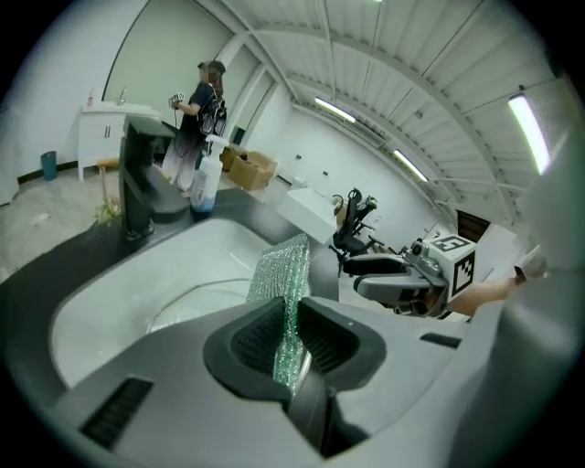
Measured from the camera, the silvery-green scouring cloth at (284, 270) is 11.9 cm away.
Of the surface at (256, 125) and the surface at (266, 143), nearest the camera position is the surface at (256, 125).
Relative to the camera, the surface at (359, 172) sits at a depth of 409.7 cm.
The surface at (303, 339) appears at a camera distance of 9.4 cm.
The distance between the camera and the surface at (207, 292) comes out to 29.8 cm.
